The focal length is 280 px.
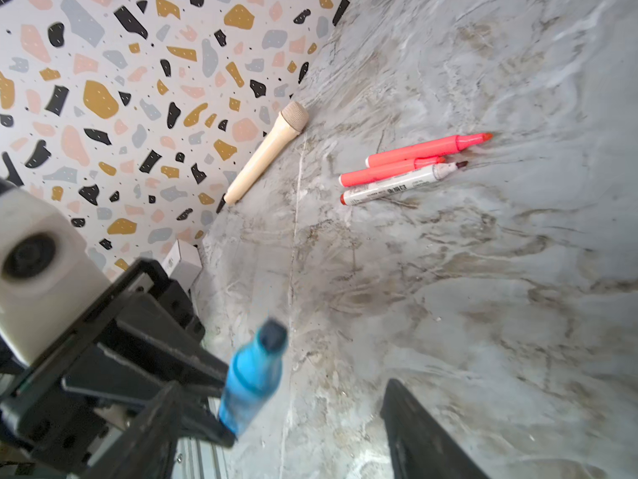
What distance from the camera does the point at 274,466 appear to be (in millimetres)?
268

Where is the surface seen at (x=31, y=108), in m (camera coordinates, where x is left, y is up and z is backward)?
(0.535, 0.228, -0.455)

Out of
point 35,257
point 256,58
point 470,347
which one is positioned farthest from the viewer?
point 256,58

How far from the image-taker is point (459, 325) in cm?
21.7

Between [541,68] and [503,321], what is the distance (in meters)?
0.199

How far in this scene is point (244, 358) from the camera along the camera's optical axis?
0.072m

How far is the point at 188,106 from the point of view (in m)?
0.577

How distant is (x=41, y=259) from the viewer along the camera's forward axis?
0.095 meters

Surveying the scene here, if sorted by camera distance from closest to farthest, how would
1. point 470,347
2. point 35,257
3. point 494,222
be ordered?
point 35,257 < point 470,347 < point 494,222

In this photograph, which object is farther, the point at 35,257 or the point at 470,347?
the point at 470,347

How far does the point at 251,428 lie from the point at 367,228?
9.37 inches

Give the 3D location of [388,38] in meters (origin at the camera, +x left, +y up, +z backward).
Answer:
(-0.101, 0.280, -0.435)

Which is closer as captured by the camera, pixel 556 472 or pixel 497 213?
pixel 556 472

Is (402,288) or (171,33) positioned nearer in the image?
(402,288)

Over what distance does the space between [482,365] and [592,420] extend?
49mm

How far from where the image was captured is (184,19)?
0.518 m

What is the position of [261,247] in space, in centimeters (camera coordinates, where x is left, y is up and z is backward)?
(9.5, -1.2, -44.2)

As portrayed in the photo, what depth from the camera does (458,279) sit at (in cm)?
23.0

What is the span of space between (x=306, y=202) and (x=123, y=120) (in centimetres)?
44.1

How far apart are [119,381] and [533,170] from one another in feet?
0.946

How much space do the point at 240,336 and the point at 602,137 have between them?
0.391 m

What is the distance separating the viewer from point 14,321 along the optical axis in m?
0.103

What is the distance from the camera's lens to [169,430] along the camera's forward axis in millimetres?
79
